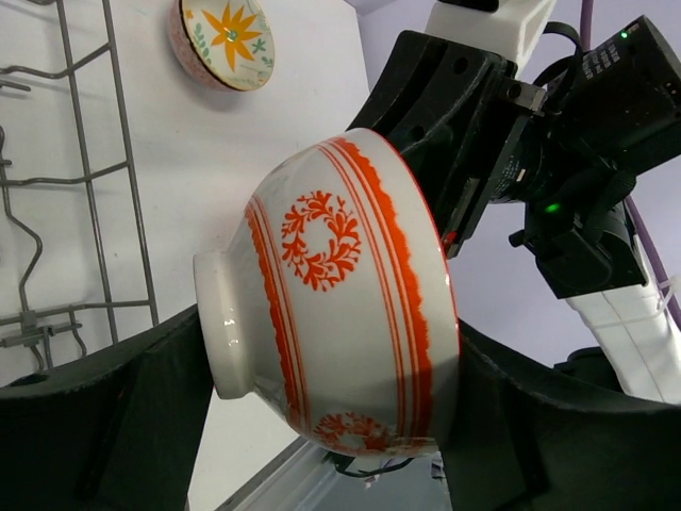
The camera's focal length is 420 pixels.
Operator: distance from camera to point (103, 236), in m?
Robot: I'd say 0.367 metres.
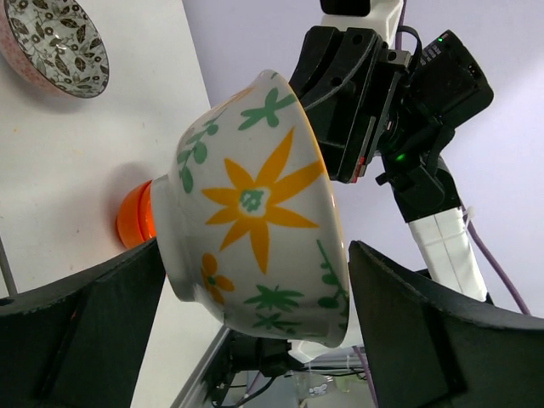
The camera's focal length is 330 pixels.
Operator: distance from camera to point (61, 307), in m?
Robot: I'd say 0.075 metres.
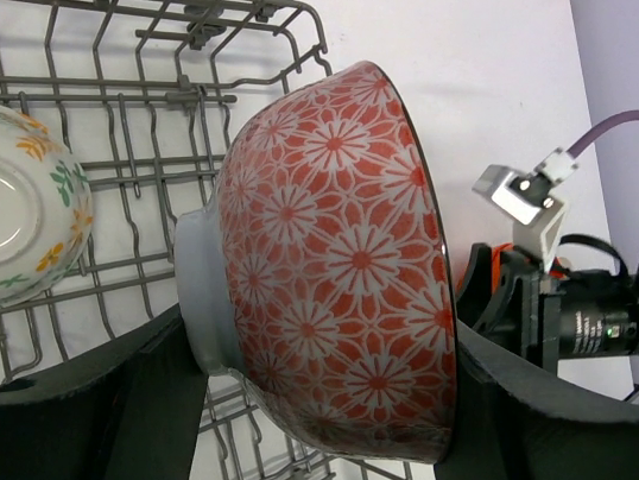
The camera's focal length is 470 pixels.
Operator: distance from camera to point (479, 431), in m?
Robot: I'd say 0.083 metres.
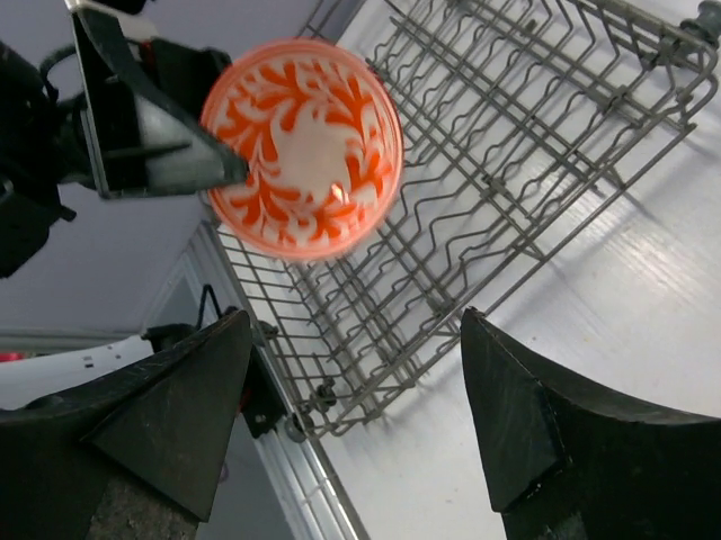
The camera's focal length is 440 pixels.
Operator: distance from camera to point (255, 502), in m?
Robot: I'd say 0.591 metres.
